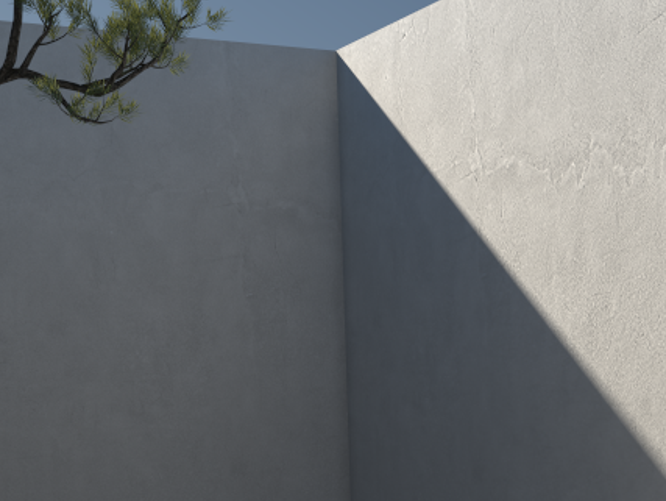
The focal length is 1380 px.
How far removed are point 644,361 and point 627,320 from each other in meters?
0.18

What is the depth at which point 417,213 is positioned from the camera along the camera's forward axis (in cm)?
657

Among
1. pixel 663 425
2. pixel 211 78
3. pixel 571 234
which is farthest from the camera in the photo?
pixel 211 78

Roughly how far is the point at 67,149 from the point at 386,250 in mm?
1587

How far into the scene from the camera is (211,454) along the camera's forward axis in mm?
6817

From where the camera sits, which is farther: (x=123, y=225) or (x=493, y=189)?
(x=123, y=225)

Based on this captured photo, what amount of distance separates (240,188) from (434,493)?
1.83 m

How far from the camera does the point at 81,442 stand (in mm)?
6533

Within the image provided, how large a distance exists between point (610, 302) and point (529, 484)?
0.92 metres

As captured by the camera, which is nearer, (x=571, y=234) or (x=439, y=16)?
(x=571, y=234)

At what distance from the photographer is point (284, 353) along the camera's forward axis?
7.05m

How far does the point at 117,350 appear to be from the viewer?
21.8 ft

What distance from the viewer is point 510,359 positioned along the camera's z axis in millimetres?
5839

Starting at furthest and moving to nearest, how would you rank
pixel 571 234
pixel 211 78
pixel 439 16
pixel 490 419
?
pixel 211 78, pixel 439 16, pixel 490 419, pixel 571 234

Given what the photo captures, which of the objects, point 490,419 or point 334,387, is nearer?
point 490,419

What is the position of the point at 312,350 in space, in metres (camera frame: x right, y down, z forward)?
(-0.10, 0.51, 7.12)

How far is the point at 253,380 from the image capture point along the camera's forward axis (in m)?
6.96

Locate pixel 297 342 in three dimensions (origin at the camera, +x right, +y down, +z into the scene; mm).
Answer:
(-184, 471, 7084)

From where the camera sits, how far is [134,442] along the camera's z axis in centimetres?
665

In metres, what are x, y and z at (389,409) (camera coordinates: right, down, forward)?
(0.28, 0.78, 6.78)

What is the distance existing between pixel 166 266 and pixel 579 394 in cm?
232

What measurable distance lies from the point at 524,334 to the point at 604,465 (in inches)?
29.0

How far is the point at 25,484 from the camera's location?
6392 mm
